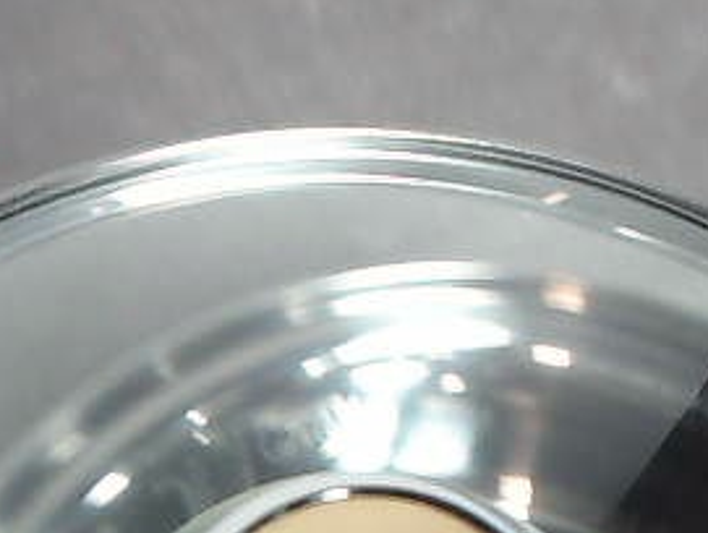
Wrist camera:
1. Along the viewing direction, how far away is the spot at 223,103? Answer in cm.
50.2cm
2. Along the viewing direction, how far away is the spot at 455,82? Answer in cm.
50.8cm
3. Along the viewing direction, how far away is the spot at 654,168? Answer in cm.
48.0cm
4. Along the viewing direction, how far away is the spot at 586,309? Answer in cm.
19.2cm
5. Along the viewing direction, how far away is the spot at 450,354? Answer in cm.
19.3cm
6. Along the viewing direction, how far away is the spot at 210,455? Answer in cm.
18.8cm
